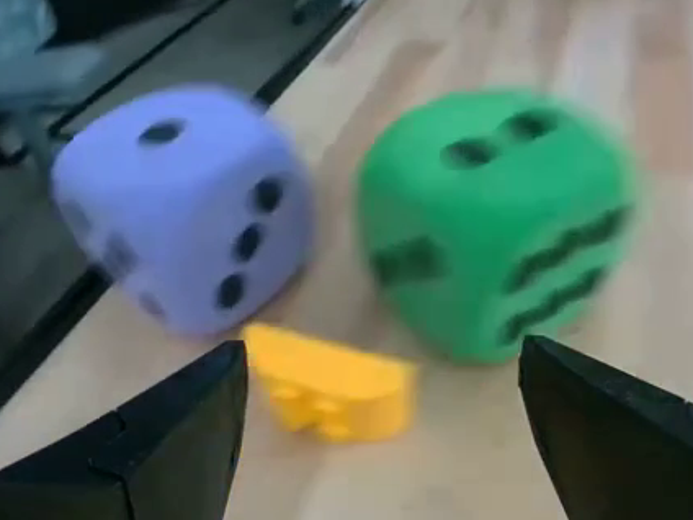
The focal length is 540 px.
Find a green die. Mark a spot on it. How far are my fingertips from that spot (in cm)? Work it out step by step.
Where the fingertips would meet: pixel (396, 370), depth ≈ 10.9 cm
Green die: pixel (499, 190), depth ≈ 16.9 cm
Ahead = object depth - fingertip depth = 16.9 - 10.9 = 6.0 cm
Right of the fingertips ≈ 3.8 cm
Down from the fingertips ≈ -4.6 cm
Straight-line distance = √(ahead² + right² + down²) = √(6.0² + 3.8² + (-4.6)²) = 8.5 cm
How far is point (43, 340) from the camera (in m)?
0.25
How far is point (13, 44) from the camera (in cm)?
226.3
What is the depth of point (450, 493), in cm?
18.5
